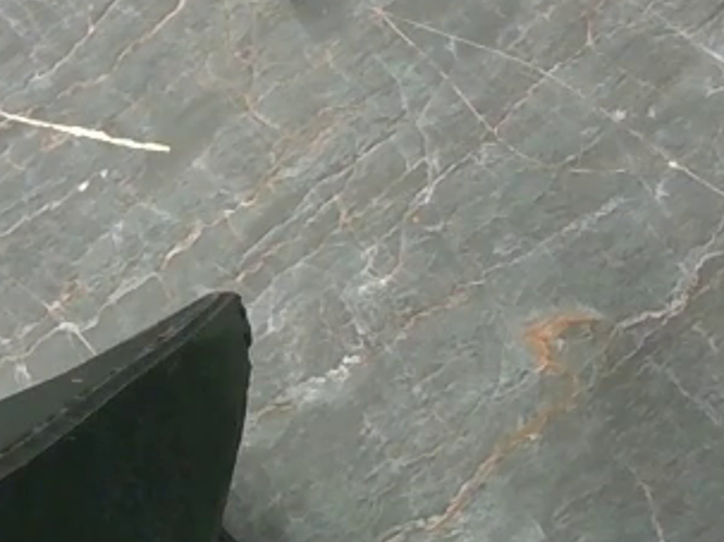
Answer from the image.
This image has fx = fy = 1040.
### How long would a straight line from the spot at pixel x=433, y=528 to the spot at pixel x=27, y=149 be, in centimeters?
about 18.1 centimeters

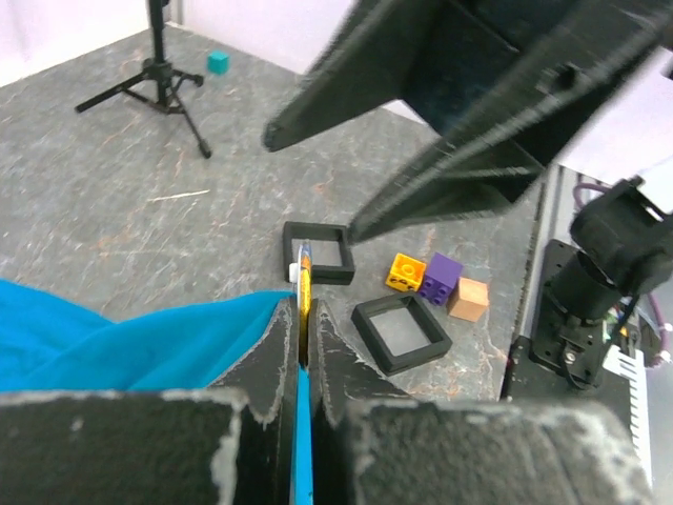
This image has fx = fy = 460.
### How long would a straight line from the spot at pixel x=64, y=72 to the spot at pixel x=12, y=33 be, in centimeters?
about 7.3 centimeters

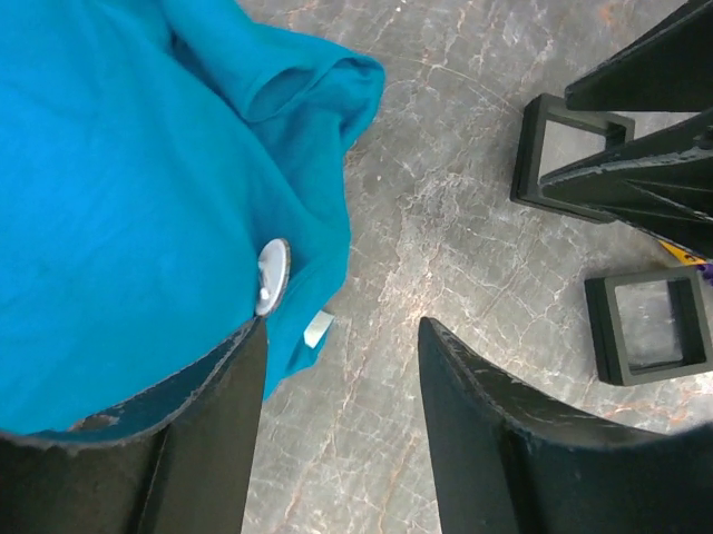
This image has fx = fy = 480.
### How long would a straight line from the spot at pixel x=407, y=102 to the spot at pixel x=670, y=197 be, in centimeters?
about 17.1 centimeters

